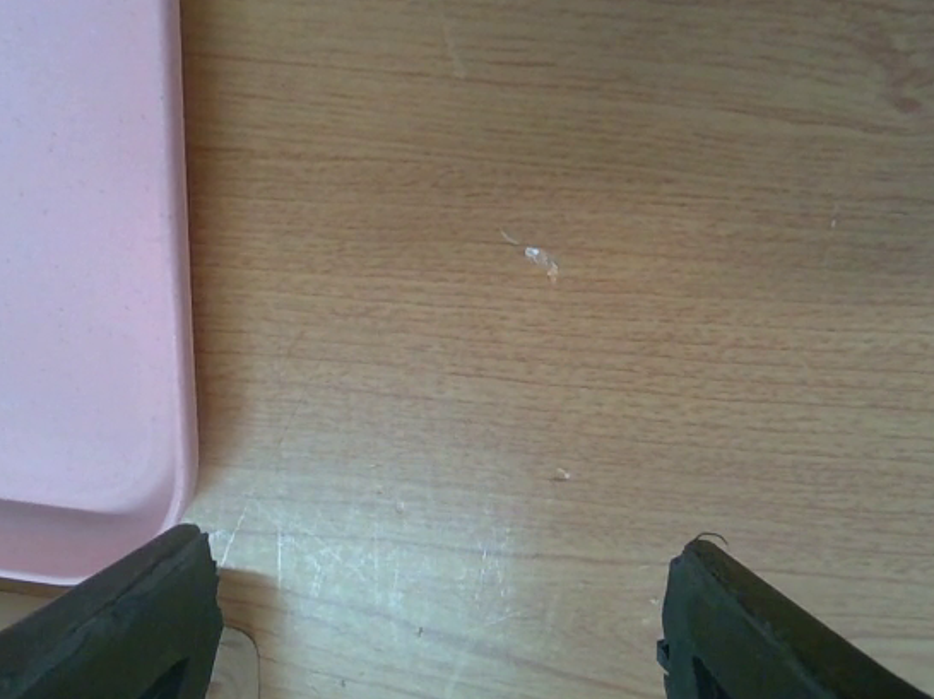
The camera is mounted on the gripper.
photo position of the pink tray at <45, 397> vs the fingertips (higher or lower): Higher.
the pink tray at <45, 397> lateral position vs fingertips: 92 millimetres left.
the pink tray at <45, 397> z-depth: 151 millimetres.
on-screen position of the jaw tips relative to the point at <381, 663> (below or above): Above.
